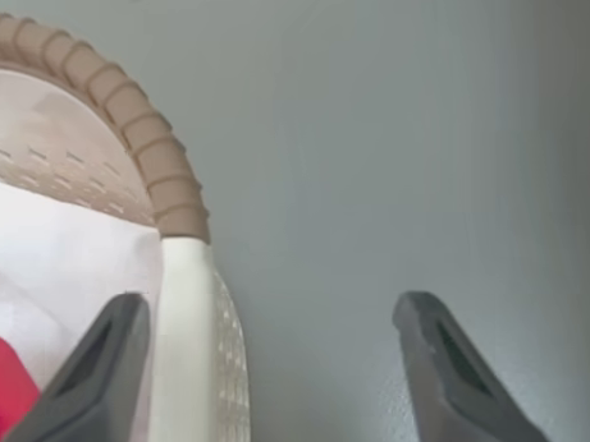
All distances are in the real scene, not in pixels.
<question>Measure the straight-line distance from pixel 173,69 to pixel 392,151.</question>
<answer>~11.2 centimeters.</answer>
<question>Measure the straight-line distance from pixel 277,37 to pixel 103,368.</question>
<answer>~23.7 centimeters.</answer>
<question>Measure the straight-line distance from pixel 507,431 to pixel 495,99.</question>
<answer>~21.6 centimeters.</answer>
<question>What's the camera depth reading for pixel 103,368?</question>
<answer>~8.8 centimeters.</answer>
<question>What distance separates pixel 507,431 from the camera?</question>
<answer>~7.8 centimeters.</answer>
